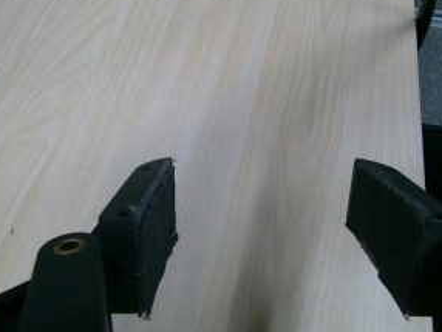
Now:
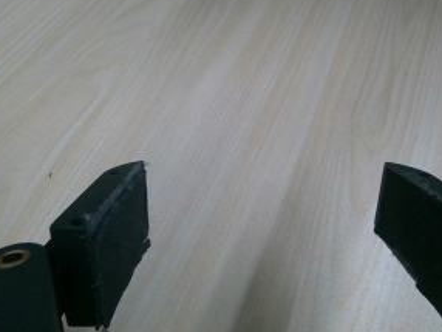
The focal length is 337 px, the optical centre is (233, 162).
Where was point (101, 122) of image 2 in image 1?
[53, 173]
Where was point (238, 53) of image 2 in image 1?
[173, 83]
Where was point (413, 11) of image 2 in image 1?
[330, 14]
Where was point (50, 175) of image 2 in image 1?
[11, 231]
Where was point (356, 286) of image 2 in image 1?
[297, 284]
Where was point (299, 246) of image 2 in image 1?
[243, 257]
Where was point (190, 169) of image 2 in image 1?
hidden
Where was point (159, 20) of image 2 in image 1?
[96, 63]
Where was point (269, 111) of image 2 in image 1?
[206, 135]
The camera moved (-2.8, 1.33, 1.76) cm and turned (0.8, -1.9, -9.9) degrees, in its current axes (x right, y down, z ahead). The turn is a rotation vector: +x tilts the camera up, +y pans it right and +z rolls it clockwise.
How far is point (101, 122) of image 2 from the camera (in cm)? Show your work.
In image 1: (53, 173)
Lens distortion: small
With the camera's turn undone = (53, 173) rotated by (-0.8, 1.9, 9.9) degrees = (67, 148)
Parallax in x = 67 − 101 = -34 px
Pixels from centre = 67 − 233 = -166 px
Depth = (focal length × move right − pixels from centre × move ahead) / parallax = (337 × (-2.8) − (-166) × 1.76) / (-34) = (-943.6 − (-292.16)) / (-34) = -651.44 / (-34) = 19.2 cm
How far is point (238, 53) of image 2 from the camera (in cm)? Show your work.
In image 1: (173, 83)
Lens distortion: small
With the camera's turn undone = (173, 83) rotated by (-0.8, 1.9, 9.9) degrees = (199, 80)
Parallax in x = 199 − 238 = -39 px
Pixels from centre = 199 − 233 = -34 px
Depth = (focal length × move right − pixels from centre × move ahead) / parallax = (337 × (-2.8) − (-34) × 1.76) / (-39) = (-943.6 − (-59.84)) / (-39) = -883.76 / (-39) = 22.7 cm
